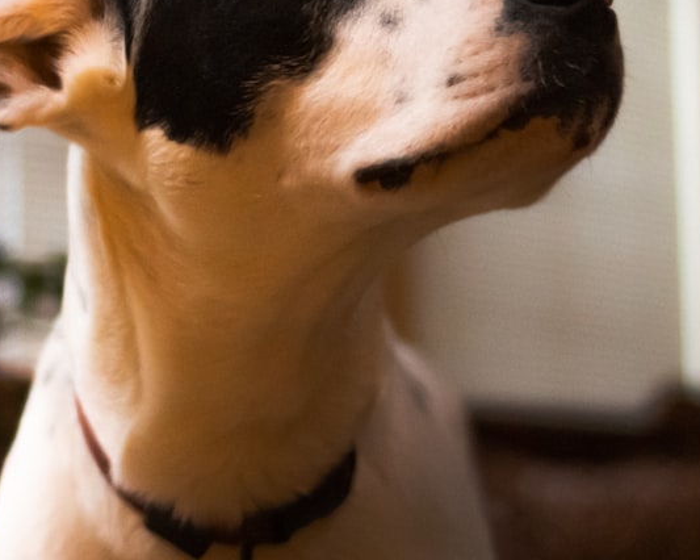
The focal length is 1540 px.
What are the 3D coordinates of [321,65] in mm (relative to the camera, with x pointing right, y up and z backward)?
(-21, 159, -1132)

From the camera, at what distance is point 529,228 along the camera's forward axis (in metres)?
5.12

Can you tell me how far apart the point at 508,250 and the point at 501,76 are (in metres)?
4.02

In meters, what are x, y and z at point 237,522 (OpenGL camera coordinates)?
(-0.09, -0.20, -1.28)

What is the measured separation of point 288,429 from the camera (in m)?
1.28

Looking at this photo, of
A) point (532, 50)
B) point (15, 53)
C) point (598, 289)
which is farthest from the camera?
point (598, 289)

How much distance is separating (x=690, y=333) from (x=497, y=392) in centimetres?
107

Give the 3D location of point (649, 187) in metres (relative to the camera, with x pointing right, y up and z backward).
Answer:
(1.06, 0.33, -5.52)

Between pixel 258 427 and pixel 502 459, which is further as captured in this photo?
pixel 502 459

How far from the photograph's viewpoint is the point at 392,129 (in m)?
1.08

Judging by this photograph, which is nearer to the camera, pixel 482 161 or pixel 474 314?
pixel 482 161

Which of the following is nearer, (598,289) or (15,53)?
(15,53)

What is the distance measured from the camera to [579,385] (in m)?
5.21

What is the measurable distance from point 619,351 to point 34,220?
7.91 ft

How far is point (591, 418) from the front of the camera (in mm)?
5104

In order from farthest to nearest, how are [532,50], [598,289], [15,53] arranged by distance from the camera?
[598,289]
[15,53]
[532,50]

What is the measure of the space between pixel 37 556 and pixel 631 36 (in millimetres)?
4525

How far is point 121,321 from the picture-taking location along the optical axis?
1268 mm

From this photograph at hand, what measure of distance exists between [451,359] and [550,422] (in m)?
0.38

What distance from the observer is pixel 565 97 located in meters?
1.04

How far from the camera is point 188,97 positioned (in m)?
1.16

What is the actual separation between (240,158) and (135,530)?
0.34 metres

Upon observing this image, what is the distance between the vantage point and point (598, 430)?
4.99m
